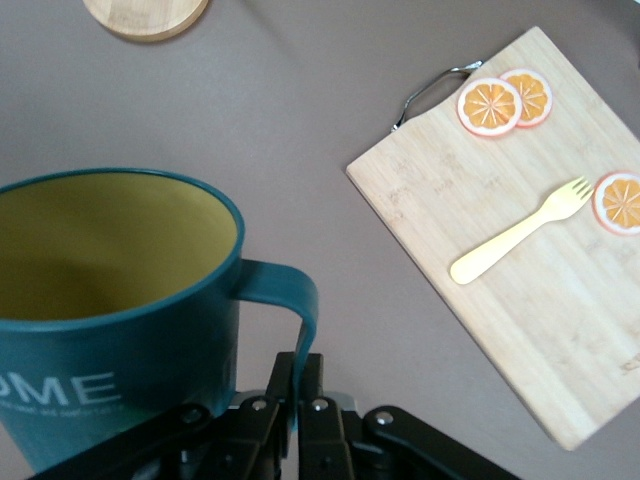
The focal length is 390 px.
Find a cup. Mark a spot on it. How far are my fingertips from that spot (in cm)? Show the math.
Where the fingertips would meet: at (298, 390), depth ~ 16.4 cm
Cup: at (125, 277), depth ~ 14.9 cm
Ahead = object depth - fingertip depth = 14.9 - 16.4 = -1.5 cm
Right of the fingertips ~ -6.6 cm
Down from the fingertips ~ -4.9 cm
Total distance = sqrt(ahead**2 + right**2 + down**2) = sqrt((-1.5)**2 + (-6.6)**2 + (-4.9)**2) = 8.4 cm
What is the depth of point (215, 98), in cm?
39.3
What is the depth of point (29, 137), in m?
0.392
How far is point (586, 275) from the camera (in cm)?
35.8
